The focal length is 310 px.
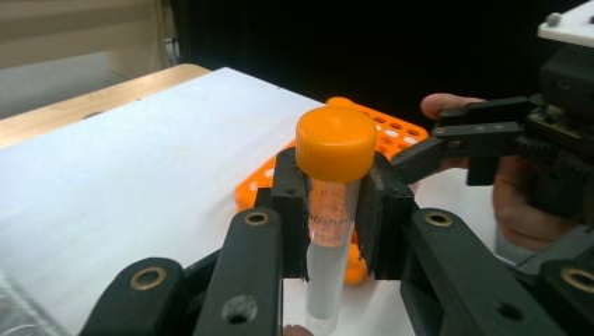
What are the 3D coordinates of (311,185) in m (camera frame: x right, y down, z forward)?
(0.005, 0.005, 0.091)

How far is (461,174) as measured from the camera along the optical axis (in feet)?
1.328

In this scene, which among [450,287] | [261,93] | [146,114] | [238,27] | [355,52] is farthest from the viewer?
[238,27]

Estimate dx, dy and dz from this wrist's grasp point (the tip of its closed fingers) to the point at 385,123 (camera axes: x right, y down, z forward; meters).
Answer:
(0.105, -0.058, 0.277)

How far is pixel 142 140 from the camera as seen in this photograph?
373mm

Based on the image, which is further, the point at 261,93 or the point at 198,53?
the point at 198,53

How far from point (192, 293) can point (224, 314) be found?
0.075 ft

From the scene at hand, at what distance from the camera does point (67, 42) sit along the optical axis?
53.59 inches

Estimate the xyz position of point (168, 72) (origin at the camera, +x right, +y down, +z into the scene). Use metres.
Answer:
(-0.248, -0.187, 0.589)

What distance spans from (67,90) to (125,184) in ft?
6.220

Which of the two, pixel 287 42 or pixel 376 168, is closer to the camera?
pixel 376 168

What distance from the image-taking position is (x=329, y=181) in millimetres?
88

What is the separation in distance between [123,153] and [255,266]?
351mm

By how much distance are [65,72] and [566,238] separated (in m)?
2.492

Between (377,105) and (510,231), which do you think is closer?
(510,231)

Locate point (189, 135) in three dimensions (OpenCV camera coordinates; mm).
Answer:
(-139, -43, 396)

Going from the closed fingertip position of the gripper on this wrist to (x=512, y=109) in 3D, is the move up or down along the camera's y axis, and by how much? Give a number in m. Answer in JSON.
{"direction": "up", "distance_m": 0.040}

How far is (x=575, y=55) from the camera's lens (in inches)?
6.35

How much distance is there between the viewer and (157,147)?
36.8cm

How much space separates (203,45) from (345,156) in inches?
57.86

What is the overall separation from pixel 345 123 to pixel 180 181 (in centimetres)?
27.7

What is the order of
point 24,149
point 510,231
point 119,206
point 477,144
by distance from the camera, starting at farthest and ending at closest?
point 24,149, point 119,206, point 510,231, point 477,144

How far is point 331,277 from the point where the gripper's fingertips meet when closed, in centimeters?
4.3

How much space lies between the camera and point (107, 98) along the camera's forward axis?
479 mm

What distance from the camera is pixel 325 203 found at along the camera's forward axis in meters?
0.094

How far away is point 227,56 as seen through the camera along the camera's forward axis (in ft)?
4.698

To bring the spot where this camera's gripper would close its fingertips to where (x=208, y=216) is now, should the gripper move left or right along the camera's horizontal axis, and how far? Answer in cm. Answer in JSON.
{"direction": "left", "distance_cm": 9.5}
